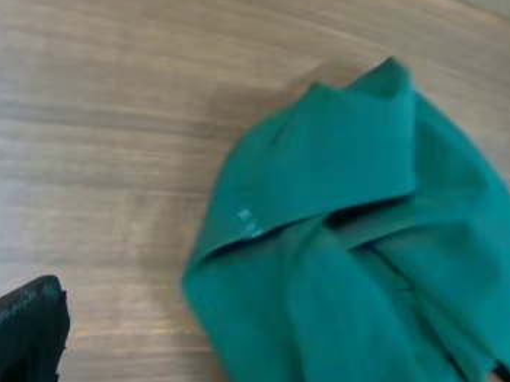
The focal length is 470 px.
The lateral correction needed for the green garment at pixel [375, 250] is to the right.
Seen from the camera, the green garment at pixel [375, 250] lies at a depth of 36.9 cm.
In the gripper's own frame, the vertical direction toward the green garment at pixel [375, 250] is down.
